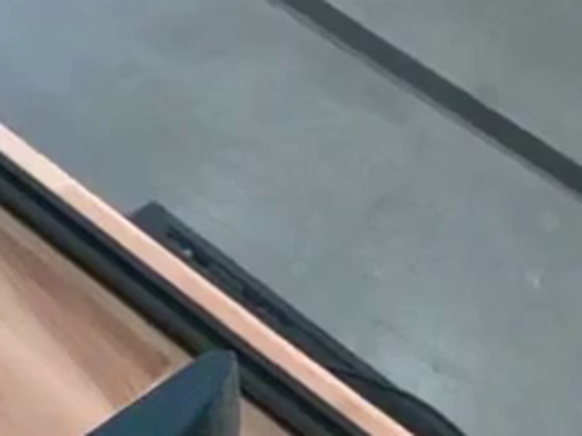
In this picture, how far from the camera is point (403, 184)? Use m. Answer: 1.71 meters
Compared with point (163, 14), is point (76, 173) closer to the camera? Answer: Yes
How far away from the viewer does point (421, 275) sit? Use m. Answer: 1.59 meters
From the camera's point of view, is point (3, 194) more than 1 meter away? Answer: No
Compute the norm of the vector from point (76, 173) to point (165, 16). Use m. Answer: 0.46 meters
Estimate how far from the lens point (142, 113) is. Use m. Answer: 1.71 meters
